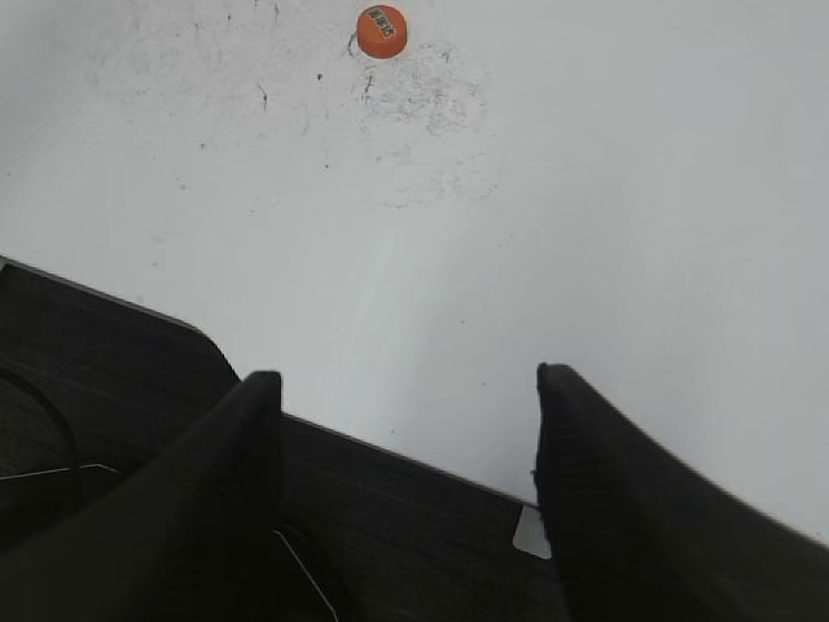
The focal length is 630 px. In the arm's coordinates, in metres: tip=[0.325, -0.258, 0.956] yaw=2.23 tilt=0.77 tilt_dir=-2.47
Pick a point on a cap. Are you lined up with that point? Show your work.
Cap: at (382, 29)
Where the gripper would land, going straight down: (408, 505)
Offset right in the image ≈ -0.014 m
Offset up in the image ≈ 0.247 m
Image right, in the arm's axes = (cos(yaw), sin(yaw)) = (cos(2.23), sin(2.23)) = (-0.612, 0.790)
Image up, in the arm's axes = (-sin(yaw), cos(yaw)) = (-0.790, -0.612)
Move = offset right * image right + offset up * image up = -0.014 * (-0.612, 0.790) + 0.247 * (-0.790, -0.612) = (-0.187, -0.162) m
Target = tip + move = (0.325, -0.258) + (-0.187, -0.162) = (0.138, -0.420) m
Length of the move = sqrt((-0.187)^2 + (-0.162)^2) = 0.247 m
Lined up (within 0.02 m)? 0.247 >= 0.02, so no
